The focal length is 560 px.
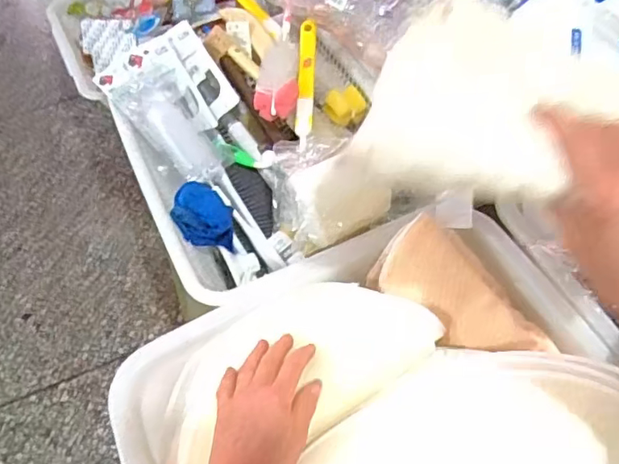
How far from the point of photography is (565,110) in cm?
34.8

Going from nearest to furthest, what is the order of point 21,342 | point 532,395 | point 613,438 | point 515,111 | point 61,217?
point 515,111, point 613,438, point 532,395, point 21,342, point 61,217

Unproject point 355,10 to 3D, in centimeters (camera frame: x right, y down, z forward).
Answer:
(6.1, -29.4, 74.6)

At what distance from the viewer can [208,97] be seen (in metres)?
0.824

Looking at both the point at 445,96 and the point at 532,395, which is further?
the point at 532,395

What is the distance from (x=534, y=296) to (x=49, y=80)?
5.488 ft

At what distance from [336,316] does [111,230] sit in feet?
3.105

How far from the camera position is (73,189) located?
1487 mm

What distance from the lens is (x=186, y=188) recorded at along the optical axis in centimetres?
71.9

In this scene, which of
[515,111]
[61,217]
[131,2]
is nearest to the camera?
[515,111]

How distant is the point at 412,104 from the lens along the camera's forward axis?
0.377 m

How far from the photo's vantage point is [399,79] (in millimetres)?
386

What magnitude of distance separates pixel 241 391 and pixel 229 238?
0.272 meters

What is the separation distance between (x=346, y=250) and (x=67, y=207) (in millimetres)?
1047

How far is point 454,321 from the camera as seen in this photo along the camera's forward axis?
587 mm

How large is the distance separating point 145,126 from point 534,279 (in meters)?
0.541

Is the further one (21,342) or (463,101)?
(21,342)

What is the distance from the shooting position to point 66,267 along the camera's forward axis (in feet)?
4.396

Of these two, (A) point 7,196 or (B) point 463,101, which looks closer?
(B) point 463,101

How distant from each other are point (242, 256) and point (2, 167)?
3.775ft

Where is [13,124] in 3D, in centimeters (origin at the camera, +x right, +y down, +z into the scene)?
(-88.2, -32.0, 167.7)

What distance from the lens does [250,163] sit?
801 millimetres

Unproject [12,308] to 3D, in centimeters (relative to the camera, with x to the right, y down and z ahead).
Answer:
(-67.6, 17.5, 128.1)
